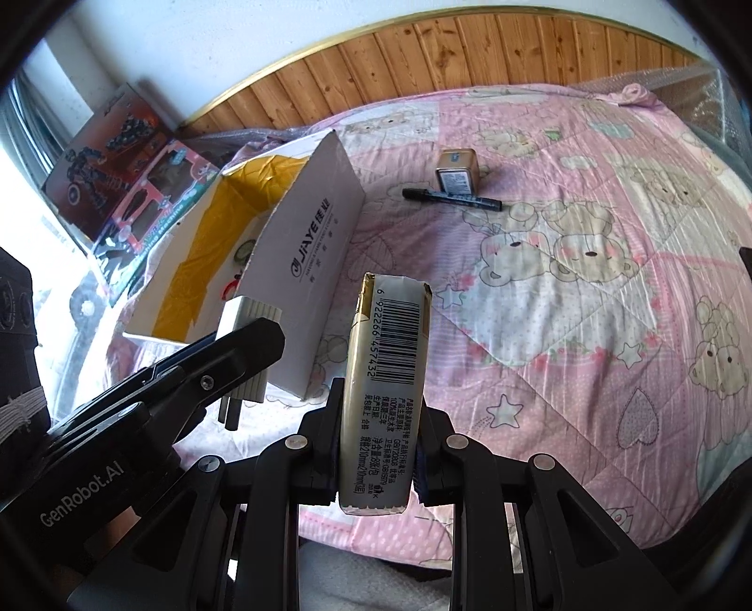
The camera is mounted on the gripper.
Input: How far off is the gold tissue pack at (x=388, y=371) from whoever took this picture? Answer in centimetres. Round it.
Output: The estimated depth of the gold tissue pack at (x=388, y=371) from the camera is 8 centimetres.
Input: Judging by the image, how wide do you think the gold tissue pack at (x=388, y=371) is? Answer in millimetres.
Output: From the image, the width of the gold tissue pack at (x=388, y=371) is estimated at 24 millimetres.
